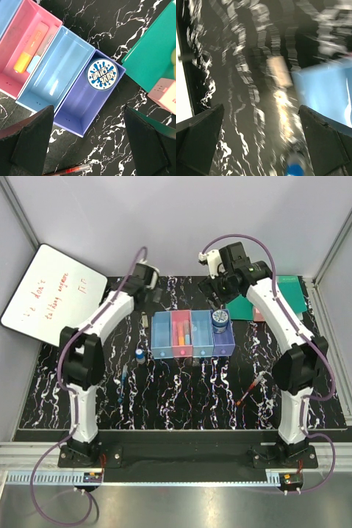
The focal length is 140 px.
Prompt: i need the depth for the beige eraser at x=279, y=71
Answer in centimetres. Round it. Use a full sentence.
Response: The range from the camera to the beige eraser at x=279, y=71 is 26 cm.

Prompt: Looking at this photo, what's the depth of the spot at pixel x=226, y=76 in centimetres? Round it. Use a full sentence.
Response: The spot at pixel x=226, y=76 appears at a camera distance of 30 cm.

Prompt: Need the closer of the spot at pixel x=263, y=84 and the spot at pixel x=311, y=126 to the camera. Use a full sentence.
Response: Of the spot at pixel x=263, y=84 and the spot at pixel x=311, y=126, the shallower in depth is the spot at pixel x=311, y=126.

Prompt: is the spot at pixel x=265, y=35 nearer to camera compared to the spot at pixel x=219, y=73
Response: yep

Prompt: distance between the beige eraser at x=279, y=71 and the spot at pixel x=271, y=10 in centimetres? Round it. Use a full sentence.
Response: The beige eraser at x=279, y=71 and the spot at pixel x=271, y=10 sit about 11 cm from each other.

Prompt: Find the distance between the spot at pixel x=265, y=35 and the spot at pixel x=219, y=73. Answer in centimetres. Round it. Reply in plain English.
Response: Straight-line distance, the spot at pixel x=265, y=35 to the spot at pixel x=219, y=73: 13 cm.

